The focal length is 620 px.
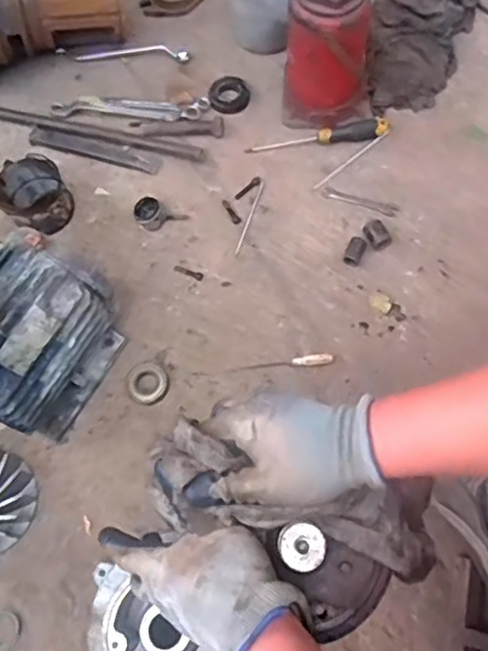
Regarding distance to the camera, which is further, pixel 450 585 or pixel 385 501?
pixel 450 585

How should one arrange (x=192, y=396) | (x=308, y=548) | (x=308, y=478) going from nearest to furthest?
(x=308, y=548)
(x=308, y=478)
(x=192, y=396)

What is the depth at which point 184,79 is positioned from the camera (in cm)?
109.9

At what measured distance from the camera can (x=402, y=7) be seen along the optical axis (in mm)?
1081

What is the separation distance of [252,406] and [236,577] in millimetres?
120

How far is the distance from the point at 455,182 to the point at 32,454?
75.3 cm

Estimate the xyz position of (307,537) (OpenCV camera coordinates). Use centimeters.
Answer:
(4.0, 13.4, 38.7)

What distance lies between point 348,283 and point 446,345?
0.543ft

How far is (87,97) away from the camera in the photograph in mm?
1071

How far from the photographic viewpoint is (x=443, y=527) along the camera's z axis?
29.99 inches

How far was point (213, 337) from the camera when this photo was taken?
2.981 ft

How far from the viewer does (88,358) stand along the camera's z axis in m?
0.88

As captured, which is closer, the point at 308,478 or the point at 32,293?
the point at 308,478

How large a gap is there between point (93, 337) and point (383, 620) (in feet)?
1.66

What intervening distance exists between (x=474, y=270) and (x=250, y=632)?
2.247ft

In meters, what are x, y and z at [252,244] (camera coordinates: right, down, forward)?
(0.013, -0.124, 0.941)

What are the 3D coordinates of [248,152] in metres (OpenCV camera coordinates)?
(0.008, -0.287, 1.022)

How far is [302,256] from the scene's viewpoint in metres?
0.93

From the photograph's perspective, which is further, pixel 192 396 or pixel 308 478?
pixel 192 396

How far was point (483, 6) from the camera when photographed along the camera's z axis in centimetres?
112.0

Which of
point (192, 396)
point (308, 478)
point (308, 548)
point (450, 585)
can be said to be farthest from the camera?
point (192, 396)

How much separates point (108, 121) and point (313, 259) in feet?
1.42

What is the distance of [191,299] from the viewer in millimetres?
933
